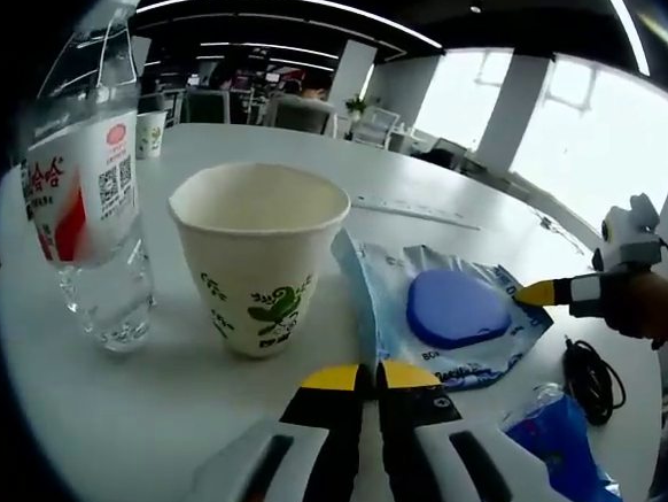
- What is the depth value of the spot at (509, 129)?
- 2.02 meters
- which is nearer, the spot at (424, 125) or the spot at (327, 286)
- the spot at (327, 286)
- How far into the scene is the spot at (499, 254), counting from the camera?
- 0.31 meters
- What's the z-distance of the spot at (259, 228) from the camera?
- 0.12 meters
